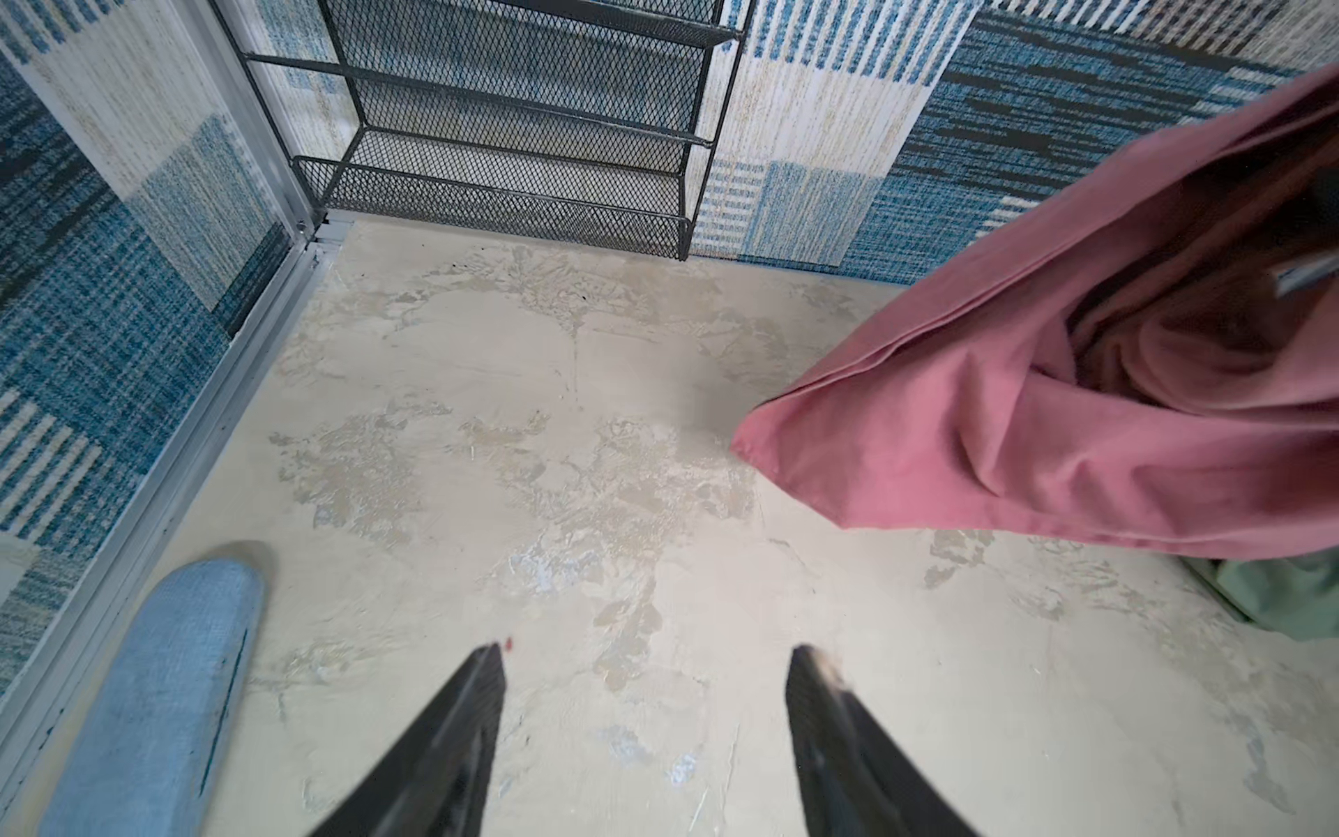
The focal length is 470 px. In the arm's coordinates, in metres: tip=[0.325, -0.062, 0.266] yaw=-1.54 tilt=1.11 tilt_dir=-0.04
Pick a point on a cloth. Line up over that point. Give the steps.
Cloth: at (1095, 390)
Where the gripper would land: (584, 744)
Error right in the image ≈ 0.182 m
Error up in the image ≈ 0.097 m
Image right, in the arm's axes = (cos(yaw), sin(yaw)) = (cos(-1.54), sin(-1.54)) = (0.031, -1.000)
Image up, in the arm's axes = (-sin(yaw), cos(yaw)) = (1.000, 0.031)
Move = error right * image right + error up * image up = 0.182 * (0.031, -1.000) + 0.097 * (1.000, 0.031) = (0.103, -0.179) m
Target = tip + move = (0.325, -0.062) + (0.103, -0.179) = (0.428, -0.241) m
Length of the move = sqrt(0.103^2 + (-0.179)^2) = 0.207 m
Lined up to begin with (within 0.02 m)? 0.207 >= 0.02, so no
